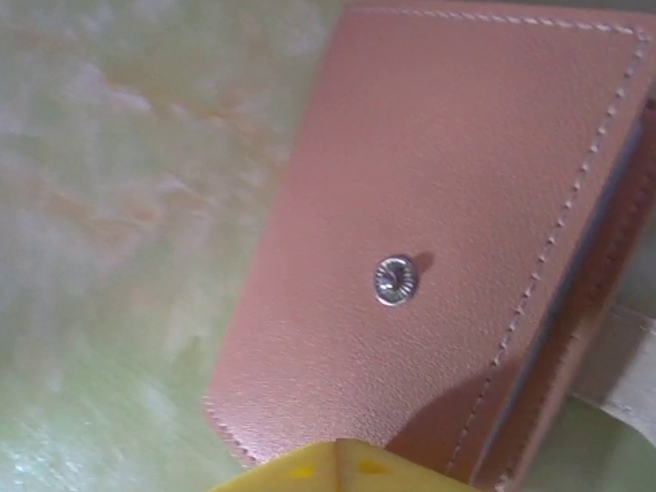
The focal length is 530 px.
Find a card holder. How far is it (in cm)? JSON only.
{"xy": [417, 317], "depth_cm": 10.1}
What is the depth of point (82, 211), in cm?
17.8
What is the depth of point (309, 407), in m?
0.113
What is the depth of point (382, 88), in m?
0.115
